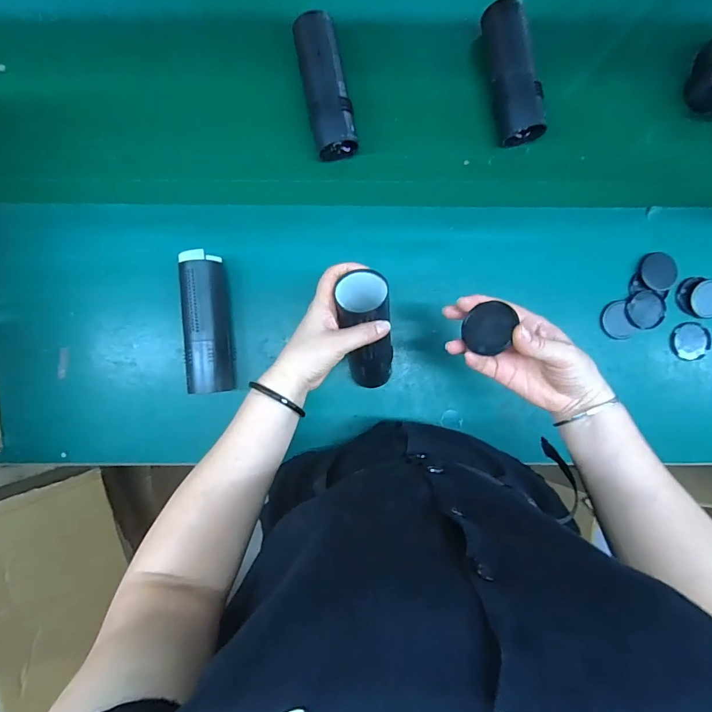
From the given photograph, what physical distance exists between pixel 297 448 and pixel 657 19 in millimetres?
1004

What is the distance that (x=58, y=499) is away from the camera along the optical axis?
1.914 feet

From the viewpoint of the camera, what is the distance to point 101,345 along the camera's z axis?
55.0 cm

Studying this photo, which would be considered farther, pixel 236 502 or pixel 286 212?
pixel 286 212

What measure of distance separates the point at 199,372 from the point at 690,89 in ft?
2.399

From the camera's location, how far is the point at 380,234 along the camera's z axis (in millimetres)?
556

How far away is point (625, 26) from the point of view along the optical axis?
0.810m

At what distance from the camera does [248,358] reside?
546mm

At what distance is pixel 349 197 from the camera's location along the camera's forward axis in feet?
1.827

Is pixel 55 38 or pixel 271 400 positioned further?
pixel 55 38

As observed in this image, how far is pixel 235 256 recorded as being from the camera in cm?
55.2

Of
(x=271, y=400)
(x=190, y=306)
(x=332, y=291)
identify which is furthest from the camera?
(x=190, y=306)

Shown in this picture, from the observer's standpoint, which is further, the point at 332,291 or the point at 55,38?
the point at 55,38

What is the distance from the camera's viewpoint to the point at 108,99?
564 mm

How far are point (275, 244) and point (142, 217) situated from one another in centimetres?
18.2

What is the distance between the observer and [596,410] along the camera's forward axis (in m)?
0.377

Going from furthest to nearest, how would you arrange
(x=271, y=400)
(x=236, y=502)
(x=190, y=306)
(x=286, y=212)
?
(x=286, y=212) → (x=190, y=306) → (x=271, y=400) → (x=236, y=502)

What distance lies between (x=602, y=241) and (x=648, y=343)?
0.148 metres

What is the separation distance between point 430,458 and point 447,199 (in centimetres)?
36.7

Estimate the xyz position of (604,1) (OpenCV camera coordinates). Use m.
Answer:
(0.455, -0.649, 0.781)

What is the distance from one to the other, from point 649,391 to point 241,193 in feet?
2.022

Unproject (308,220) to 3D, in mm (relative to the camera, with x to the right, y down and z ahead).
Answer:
(-63, -180, 559)

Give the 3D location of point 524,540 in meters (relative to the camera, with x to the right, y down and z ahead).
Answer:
(0.089, 0.099, 0.225)
